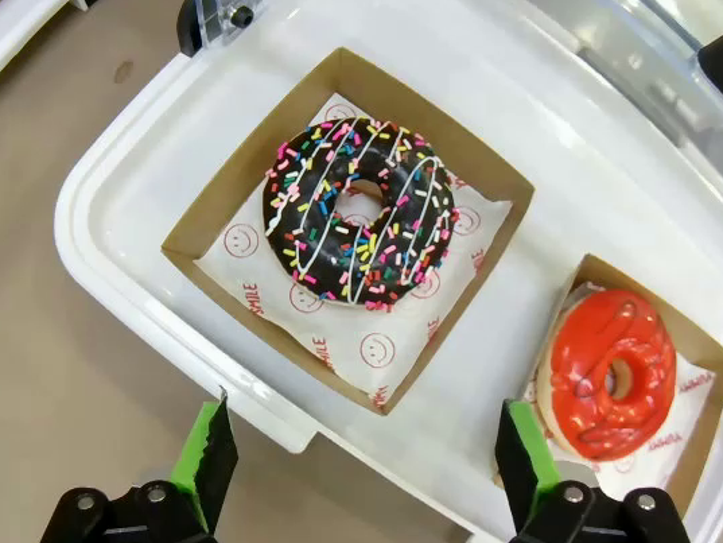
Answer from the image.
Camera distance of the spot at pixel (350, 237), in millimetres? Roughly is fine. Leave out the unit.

217

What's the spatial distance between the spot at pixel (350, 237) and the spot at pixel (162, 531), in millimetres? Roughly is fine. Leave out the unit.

155

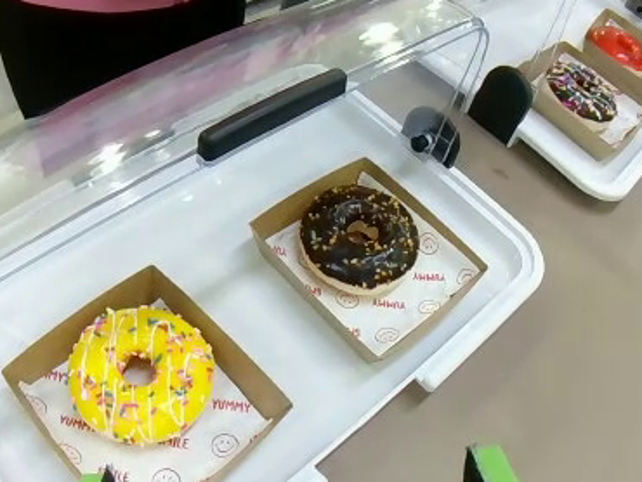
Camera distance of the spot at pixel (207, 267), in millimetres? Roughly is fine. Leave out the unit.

470

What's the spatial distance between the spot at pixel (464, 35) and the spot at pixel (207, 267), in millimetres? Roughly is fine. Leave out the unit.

253

